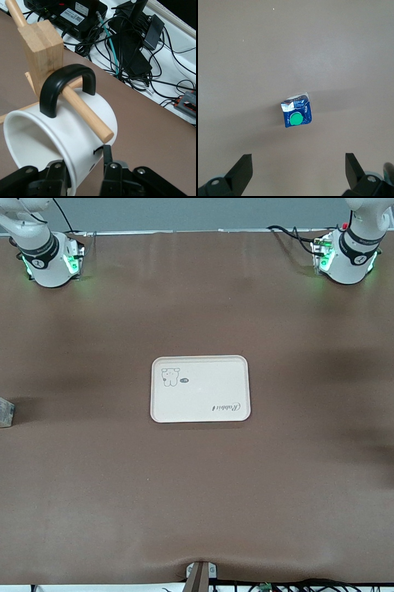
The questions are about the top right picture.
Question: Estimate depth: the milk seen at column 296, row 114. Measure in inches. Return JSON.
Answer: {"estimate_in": 15.8}

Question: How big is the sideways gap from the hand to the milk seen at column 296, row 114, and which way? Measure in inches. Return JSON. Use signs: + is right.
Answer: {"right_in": -0.7}

